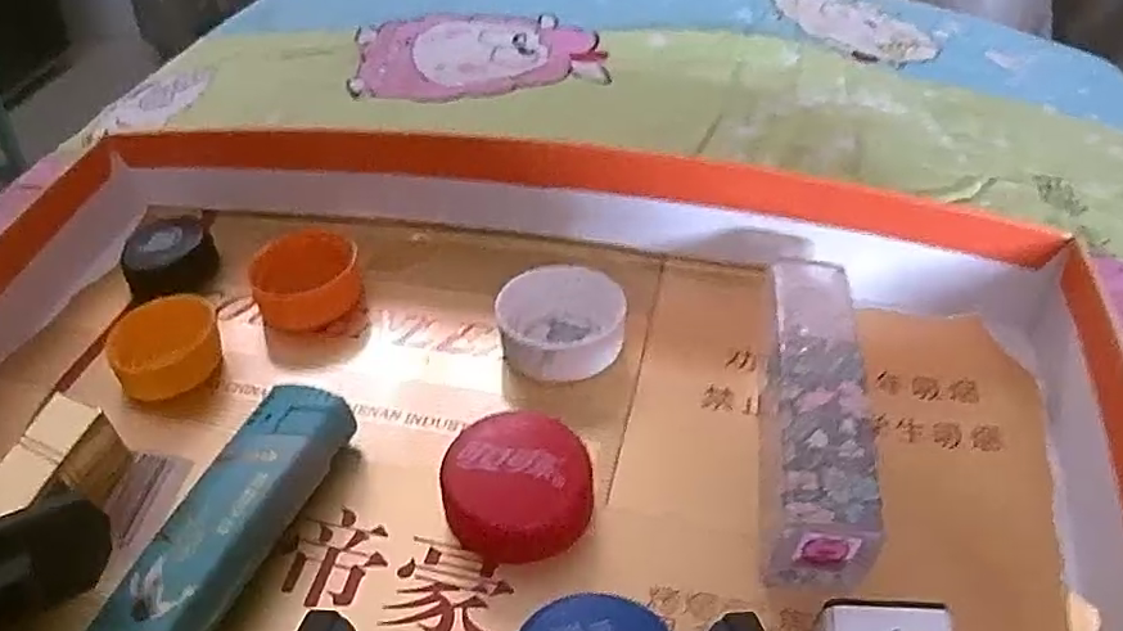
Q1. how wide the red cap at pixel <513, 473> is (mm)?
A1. 28 mm

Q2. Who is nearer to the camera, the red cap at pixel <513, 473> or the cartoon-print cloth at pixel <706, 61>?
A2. the red cap

